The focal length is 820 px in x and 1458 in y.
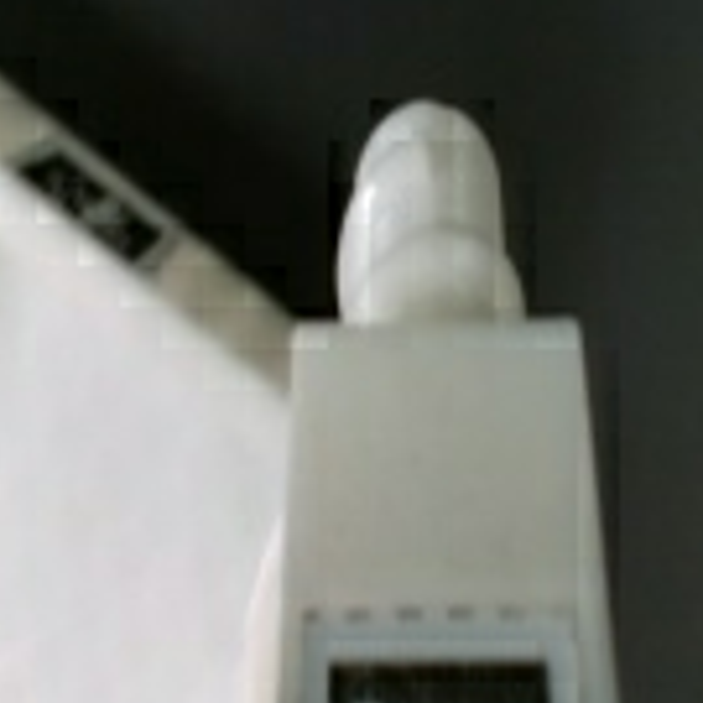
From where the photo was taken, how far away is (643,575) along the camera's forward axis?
171 millimetres

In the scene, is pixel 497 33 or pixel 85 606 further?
pixel 85 606

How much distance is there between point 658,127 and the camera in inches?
6.28

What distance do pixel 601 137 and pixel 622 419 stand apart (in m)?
0.033

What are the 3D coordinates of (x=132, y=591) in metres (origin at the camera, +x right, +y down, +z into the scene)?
(-0.047, 0.029, 0.177)

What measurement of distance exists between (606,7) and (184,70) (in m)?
0.082

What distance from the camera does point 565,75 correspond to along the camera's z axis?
0.522 ft

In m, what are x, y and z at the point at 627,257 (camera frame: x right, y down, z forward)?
(0.055, -0.011, 0.163)

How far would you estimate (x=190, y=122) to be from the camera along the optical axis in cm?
16.4

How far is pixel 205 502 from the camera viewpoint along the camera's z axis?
17.3cm

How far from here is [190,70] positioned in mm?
163

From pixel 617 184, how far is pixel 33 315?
0.119 m

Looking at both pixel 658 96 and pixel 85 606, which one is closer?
pixel 658 96

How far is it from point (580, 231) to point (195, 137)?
77 millimetres

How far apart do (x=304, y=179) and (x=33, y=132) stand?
0.166 feet

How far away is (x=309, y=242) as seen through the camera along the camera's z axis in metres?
0.166

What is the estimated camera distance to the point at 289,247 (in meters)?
0.166

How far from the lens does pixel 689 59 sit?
158mm

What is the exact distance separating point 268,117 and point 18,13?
49mm

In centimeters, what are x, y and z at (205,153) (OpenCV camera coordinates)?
(-2.9, -2.2, 16.5)
